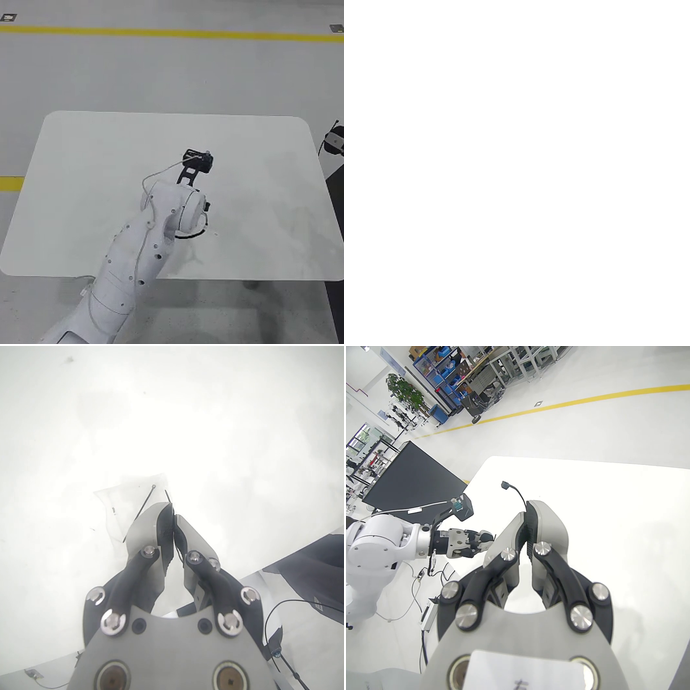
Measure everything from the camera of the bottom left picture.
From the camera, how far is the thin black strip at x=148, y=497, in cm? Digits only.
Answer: 24.0
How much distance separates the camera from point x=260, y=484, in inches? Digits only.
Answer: 9.9
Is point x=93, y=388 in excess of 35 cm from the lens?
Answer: Nope
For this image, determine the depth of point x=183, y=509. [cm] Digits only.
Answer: 25.1
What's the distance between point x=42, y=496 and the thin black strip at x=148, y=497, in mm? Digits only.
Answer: 159
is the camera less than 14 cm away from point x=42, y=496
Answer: Nope
